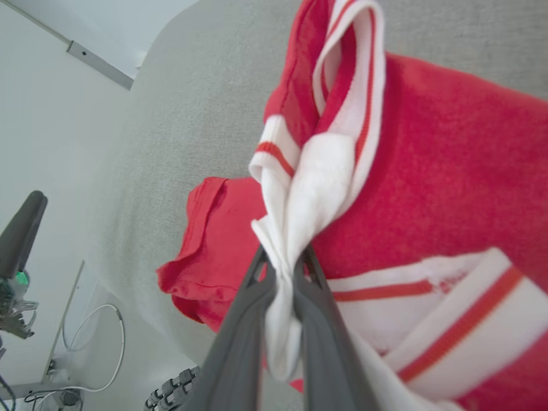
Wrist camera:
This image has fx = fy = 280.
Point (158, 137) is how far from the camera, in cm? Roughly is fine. 39
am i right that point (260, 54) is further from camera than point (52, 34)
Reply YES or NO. NO.
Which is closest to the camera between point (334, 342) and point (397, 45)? point (334, 342)
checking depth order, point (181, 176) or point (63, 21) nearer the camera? point (181, 176)
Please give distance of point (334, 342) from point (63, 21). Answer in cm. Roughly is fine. 115
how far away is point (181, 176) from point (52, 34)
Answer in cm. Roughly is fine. 86
